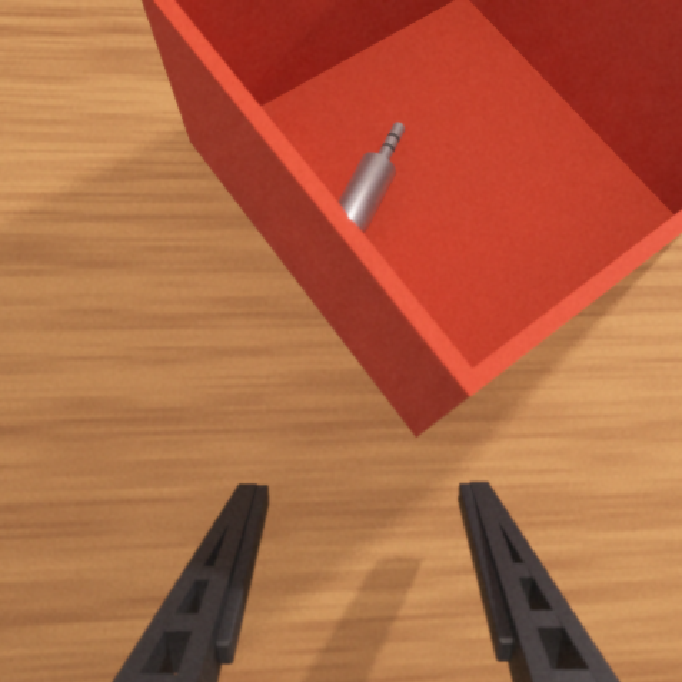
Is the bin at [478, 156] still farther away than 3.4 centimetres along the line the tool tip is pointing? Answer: Yep.
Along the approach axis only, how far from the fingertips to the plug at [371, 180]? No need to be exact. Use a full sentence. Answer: Only counting the approach direction, the plug at [371, 180] is forward of the fingertip plane by 4 centimetres.
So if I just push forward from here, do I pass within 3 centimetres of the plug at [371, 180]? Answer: Nope.
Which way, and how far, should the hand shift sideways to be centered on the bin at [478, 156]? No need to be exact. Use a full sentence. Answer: The TCP must translate sideways to align with the bin at [478, 156], by 3 centimetres to the right.
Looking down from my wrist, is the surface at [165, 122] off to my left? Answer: Yep.
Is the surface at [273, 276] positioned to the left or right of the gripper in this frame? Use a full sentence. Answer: Relative to the end effector, the surface at [273, 276] falls on the left.
